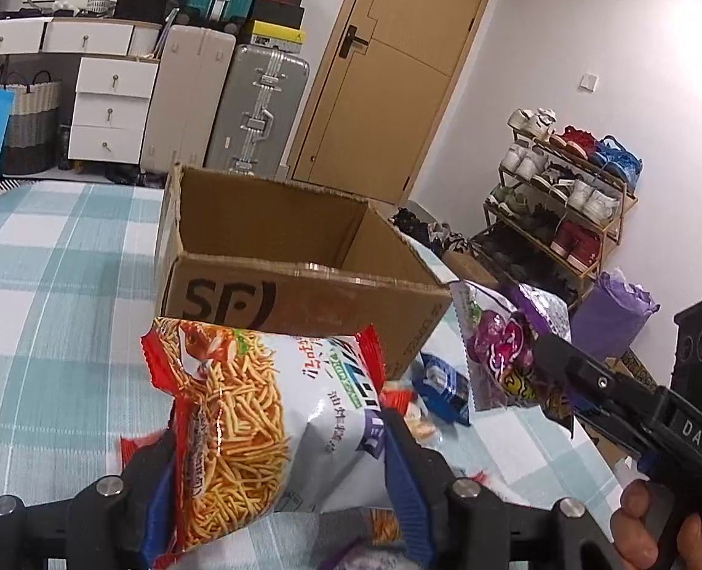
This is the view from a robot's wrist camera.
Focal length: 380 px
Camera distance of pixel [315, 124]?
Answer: about 2804 mm
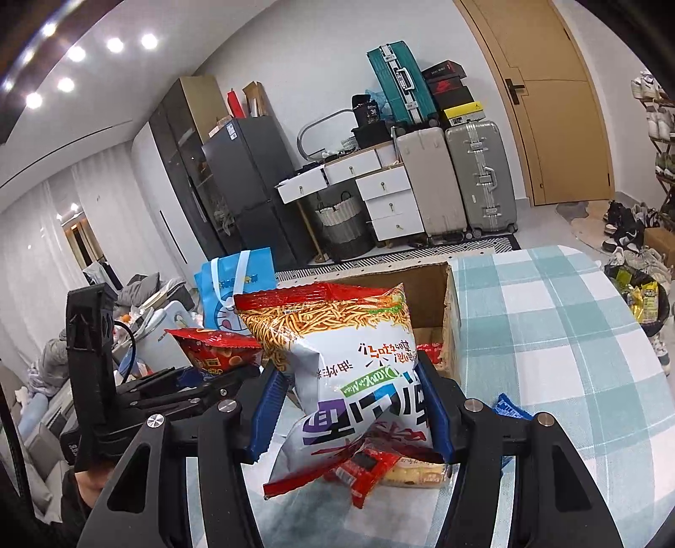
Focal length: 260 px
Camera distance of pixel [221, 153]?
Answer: about 2073 mm
